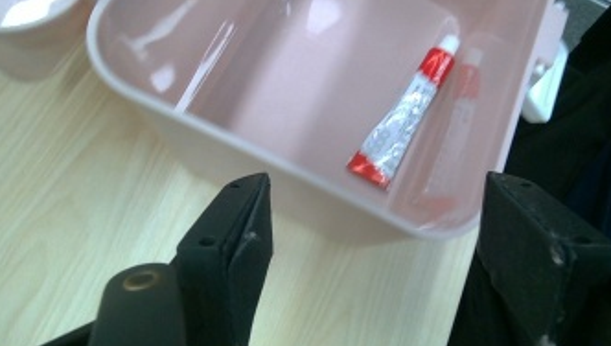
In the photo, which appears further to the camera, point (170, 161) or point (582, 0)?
point (582, 0)

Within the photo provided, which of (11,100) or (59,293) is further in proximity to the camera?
(11,100)

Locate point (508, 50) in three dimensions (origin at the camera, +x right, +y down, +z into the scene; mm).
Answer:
(105, -63, 197)

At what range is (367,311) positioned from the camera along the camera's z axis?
10.00 inches

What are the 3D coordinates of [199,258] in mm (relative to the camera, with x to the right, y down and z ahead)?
(-18, 15, 71)

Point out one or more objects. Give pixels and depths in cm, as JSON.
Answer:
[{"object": "small red-and-silver tube", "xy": [405, 115], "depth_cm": 27.4}]

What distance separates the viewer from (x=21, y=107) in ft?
0.842

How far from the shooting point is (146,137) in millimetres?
262

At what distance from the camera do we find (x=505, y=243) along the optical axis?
86 mm

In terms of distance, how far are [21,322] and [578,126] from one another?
452 mm

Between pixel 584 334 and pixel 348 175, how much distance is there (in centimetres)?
20.7

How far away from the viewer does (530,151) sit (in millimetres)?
355

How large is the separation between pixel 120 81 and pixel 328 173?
0.157 metres

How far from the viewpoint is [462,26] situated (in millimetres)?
308

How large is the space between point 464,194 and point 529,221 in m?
0.102

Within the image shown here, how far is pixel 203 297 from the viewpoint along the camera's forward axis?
0.238 ft

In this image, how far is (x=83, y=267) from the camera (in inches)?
9.46

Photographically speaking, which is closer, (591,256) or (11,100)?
(591,256)
